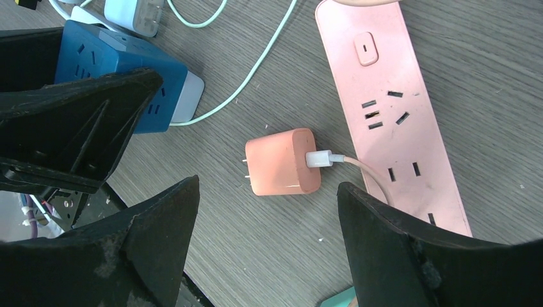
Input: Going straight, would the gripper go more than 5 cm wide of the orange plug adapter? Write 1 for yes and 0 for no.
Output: 0
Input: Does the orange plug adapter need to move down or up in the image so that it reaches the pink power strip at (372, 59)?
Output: up
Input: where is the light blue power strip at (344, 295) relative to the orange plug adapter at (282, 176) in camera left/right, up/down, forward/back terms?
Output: right by 4.3 cm, then down by 8.3 cm, then forward by 0.9 cm
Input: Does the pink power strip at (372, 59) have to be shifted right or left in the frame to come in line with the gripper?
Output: left
